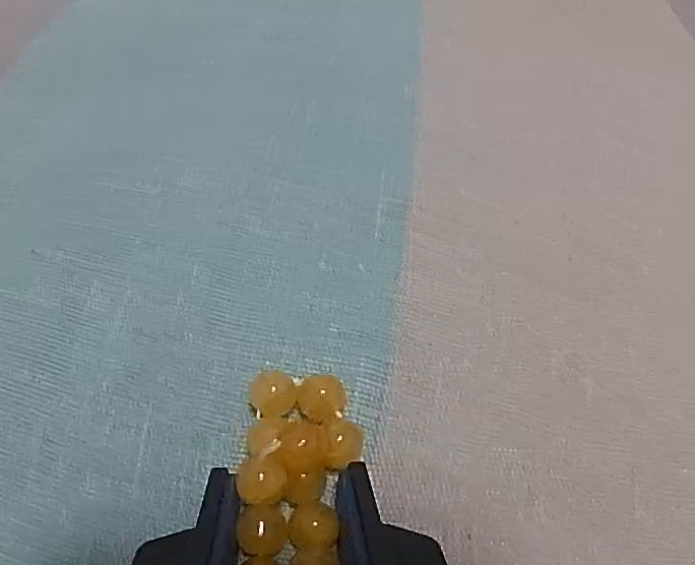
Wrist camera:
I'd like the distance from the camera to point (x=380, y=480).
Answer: Roughly 12.0 cm
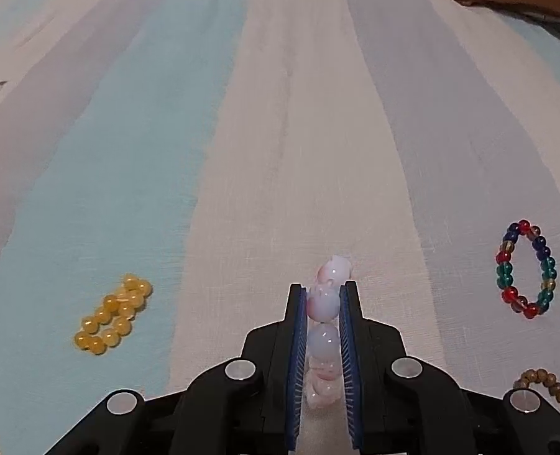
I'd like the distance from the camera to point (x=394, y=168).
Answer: Roughly 28.1 cm
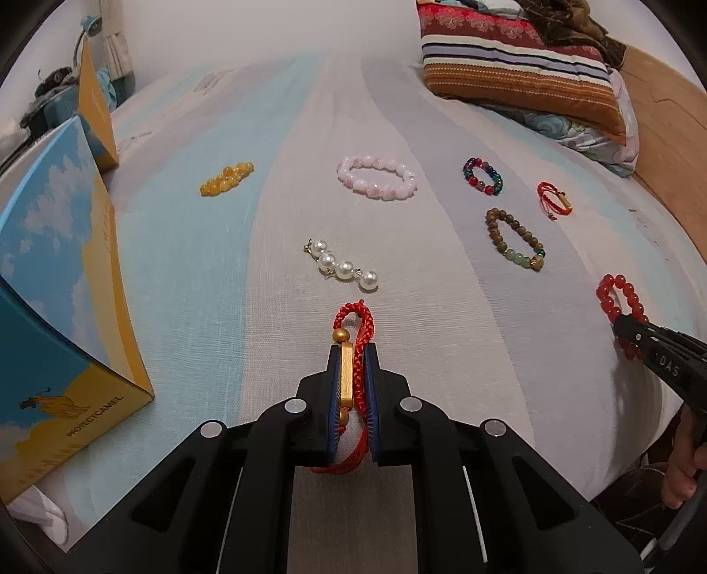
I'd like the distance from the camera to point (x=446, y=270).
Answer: Roughly 17.1 cm
